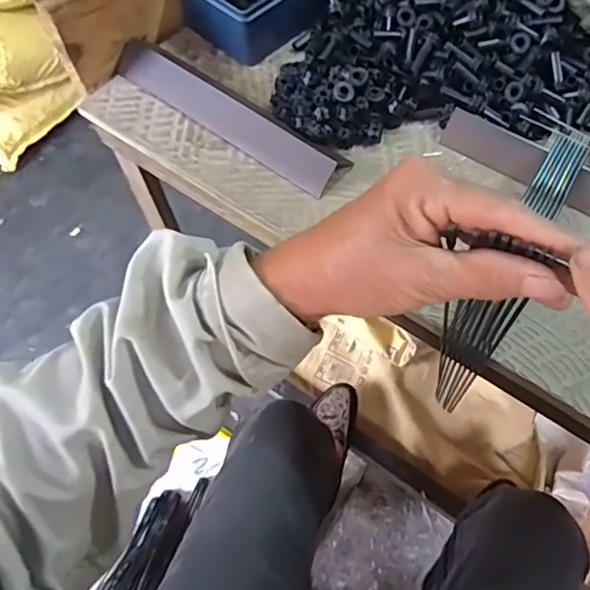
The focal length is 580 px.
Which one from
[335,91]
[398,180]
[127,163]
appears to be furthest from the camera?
[127,163]

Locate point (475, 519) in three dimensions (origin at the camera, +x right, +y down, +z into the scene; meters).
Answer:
(0.198, 0.239, 0.628)

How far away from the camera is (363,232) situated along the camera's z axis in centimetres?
23.3

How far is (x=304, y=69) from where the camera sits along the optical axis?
53.8 centimetres

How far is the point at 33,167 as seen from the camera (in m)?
1.674

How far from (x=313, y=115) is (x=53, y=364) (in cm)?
31.8

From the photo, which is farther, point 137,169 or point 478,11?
point 137,169

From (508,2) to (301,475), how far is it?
20.08 inches

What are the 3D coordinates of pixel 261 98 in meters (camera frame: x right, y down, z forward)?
(-0.029, -0.191, 0.550)

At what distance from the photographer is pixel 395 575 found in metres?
1.108

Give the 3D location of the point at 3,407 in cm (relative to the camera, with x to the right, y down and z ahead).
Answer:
(-12.0, 4.5, 27.1)

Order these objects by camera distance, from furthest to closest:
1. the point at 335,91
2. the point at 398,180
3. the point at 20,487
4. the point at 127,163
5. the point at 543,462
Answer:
the point at 543,462 > the point at 127,163 > the point at 335,91 > the point at 20,487 > the point at 398,180

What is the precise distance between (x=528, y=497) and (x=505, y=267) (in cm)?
45.1

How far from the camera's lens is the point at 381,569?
1111 millimetres

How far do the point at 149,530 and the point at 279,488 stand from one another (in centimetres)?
67.3

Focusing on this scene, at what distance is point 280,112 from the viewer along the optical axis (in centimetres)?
52.2

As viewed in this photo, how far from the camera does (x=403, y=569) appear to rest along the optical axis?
1111 mm

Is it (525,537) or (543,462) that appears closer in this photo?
(525,537)

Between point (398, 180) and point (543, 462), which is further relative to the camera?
point (543, 462)

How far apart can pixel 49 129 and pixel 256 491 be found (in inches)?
54.48

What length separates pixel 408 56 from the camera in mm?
530

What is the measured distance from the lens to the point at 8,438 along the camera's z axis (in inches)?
10.55

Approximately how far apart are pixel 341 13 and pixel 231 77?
13.1 centimetres
